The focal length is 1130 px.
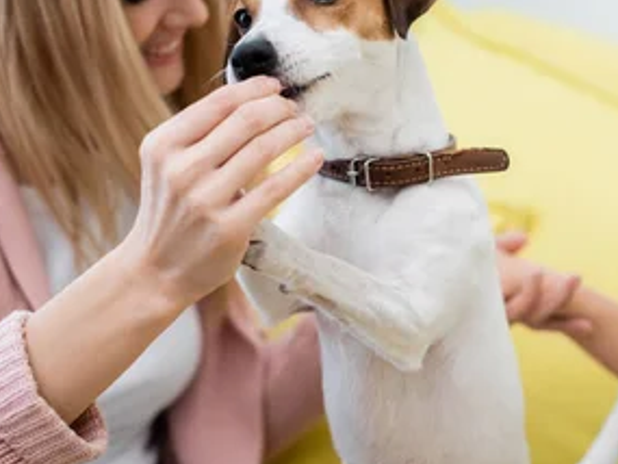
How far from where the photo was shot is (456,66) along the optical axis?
3.92 feet

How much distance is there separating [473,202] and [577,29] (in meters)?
0.88

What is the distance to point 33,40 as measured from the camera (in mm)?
929

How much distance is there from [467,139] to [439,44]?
449 millimetres

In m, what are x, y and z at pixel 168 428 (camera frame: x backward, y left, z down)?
(-1.14, 0.14, 0.20)

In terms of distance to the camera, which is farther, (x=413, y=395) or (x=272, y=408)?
(x=272, y=408)

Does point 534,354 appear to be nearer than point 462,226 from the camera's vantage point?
No

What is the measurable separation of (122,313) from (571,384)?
1.93ft

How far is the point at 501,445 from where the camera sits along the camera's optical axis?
75 cm

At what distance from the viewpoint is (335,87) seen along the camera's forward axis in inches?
25.0

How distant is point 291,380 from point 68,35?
41 cm

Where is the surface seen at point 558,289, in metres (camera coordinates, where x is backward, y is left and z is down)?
(-0.96, -0.21, 0.05)

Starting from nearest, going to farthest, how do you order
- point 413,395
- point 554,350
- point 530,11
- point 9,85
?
point 413,395
point 9,85
point 554,350
point 530,11

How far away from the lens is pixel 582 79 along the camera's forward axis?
4.30 ft

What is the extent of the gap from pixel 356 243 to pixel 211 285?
0.30ft

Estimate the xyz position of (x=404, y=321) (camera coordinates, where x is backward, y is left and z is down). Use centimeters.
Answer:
(-64, -5, 5)

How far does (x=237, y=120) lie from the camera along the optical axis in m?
0.59

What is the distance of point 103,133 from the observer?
0.95m

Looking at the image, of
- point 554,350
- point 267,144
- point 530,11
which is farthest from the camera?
point 530,11

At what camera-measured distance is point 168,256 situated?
64cm

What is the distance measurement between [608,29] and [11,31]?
2.88ft

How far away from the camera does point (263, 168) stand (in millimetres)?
612

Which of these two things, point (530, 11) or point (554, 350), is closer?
point (554, 350)
